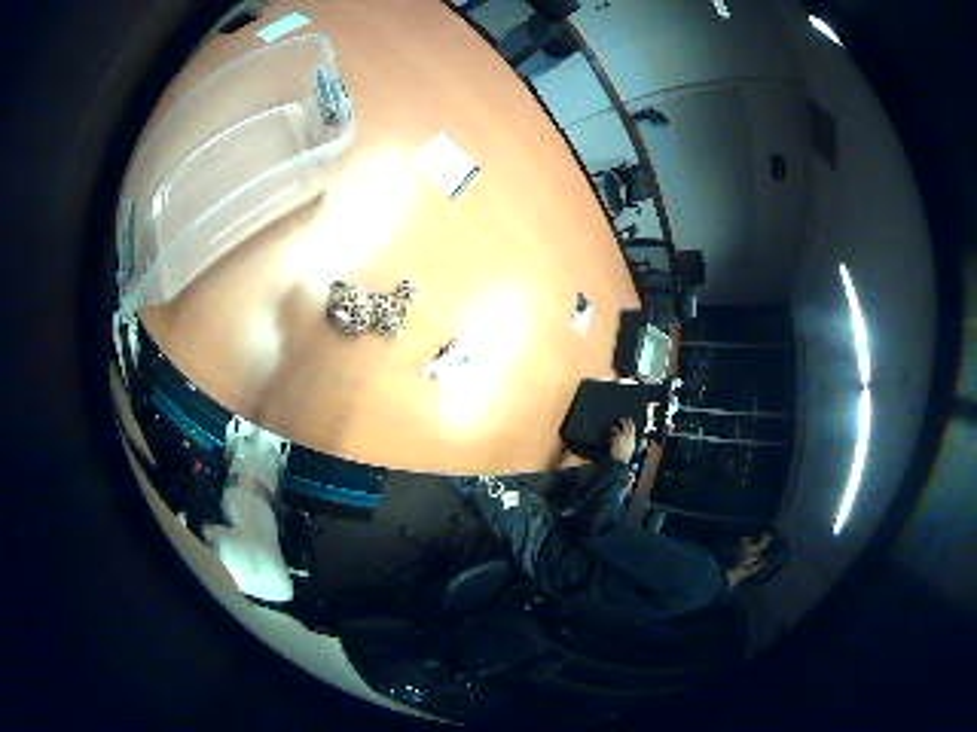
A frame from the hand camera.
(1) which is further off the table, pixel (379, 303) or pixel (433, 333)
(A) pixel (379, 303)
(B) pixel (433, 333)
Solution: A
